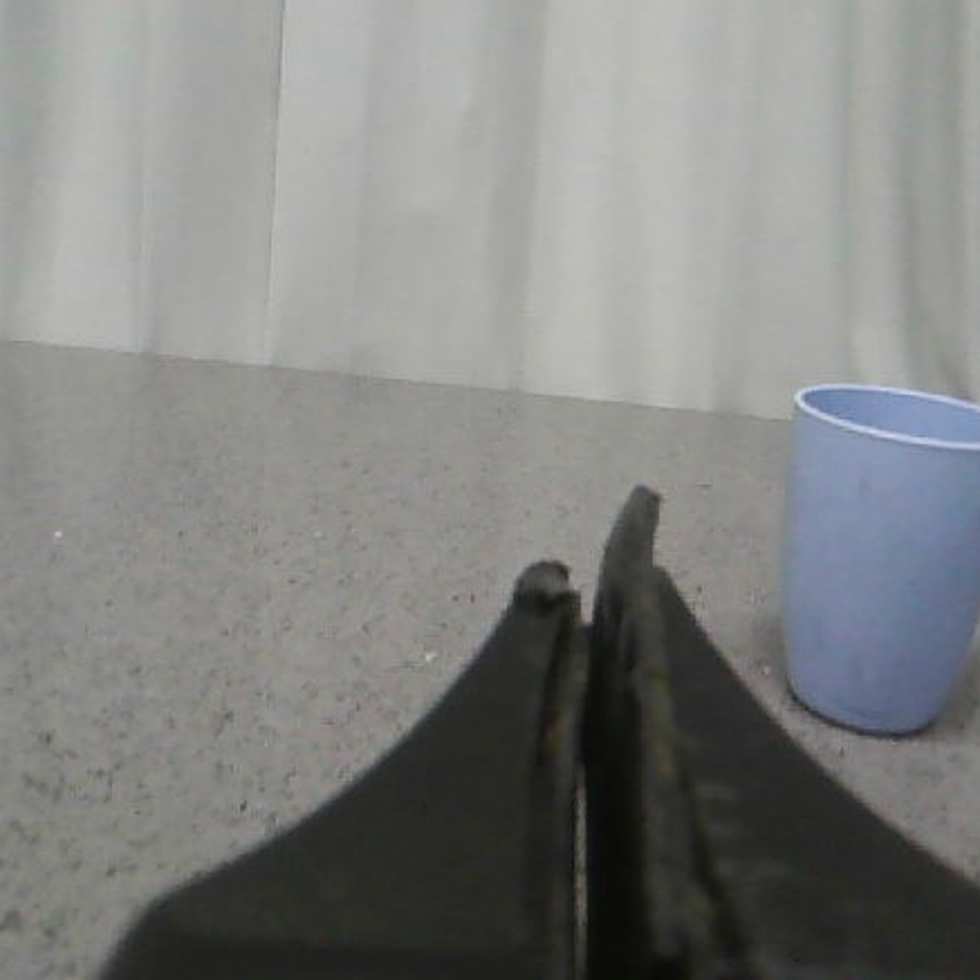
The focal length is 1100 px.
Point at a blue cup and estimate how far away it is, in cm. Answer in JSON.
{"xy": [902, 474], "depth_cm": 34.2}
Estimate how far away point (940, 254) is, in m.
0.775
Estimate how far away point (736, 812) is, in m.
0.072
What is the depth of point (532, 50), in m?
0.746
